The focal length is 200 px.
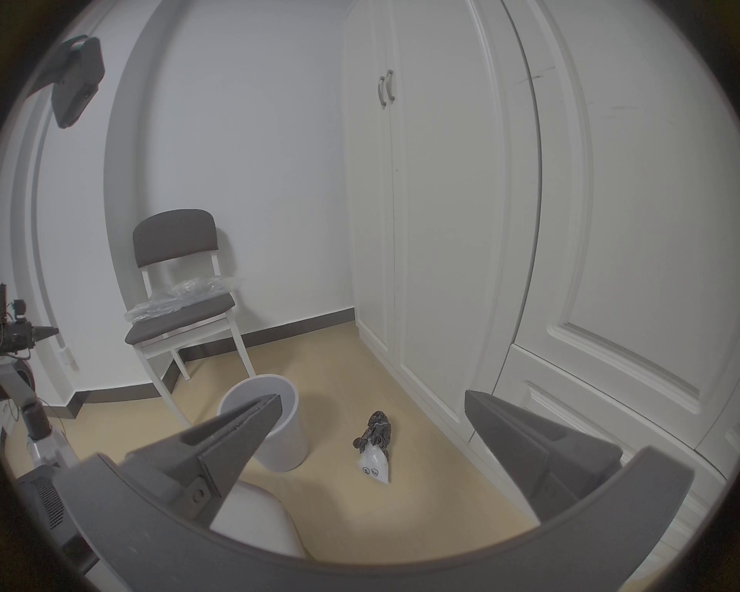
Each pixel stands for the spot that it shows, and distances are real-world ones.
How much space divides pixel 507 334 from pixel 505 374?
81 millimetres

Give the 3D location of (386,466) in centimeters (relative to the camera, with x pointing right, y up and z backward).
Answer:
(4.6, -46.7, -44.8)

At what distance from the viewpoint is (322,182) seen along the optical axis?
96.5cm

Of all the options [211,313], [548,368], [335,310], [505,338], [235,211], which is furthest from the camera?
[335,310]

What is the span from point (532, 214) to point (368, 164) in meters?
0.571

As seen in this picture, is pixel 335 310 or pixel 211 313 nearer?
pixel 211 313

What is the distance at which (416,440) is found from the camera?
0.561 m

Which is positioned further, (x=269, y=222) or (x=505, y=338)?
(x=269, y=222)

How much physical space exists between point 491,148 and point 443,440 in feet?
2.558

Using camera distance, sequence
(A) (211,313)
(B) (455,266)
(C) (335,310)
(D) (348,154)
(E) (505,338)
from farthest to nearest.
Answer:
(C) (335,310)
(D) (348,154)
(A) (211,313)
(B) (455,266)
(E) (505,338)

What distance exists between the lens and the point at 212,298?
583 mm

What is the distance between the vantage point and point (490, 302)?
339 mm

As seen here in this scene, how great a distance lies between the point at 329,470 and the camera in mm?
471

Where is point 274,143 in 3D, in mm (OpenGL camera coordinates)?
(-477, 770, -787)

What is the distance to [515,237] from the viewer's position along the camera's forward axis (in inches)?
10.57

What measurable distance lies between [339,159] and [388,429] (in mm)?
1240

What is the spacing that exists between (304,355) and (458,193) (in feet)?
3.225

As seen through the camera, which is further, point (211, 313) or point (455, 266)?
point (211, 313)

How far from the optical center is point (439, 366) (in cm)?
51.6

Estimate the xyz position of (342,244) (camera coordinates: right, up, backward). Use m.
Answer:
(-0.163, 0.308, -1.137)

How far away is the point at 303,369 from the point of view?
0.905 m

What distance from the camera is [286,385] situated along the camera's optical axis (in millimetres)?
528

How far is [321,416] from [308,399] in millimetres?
103
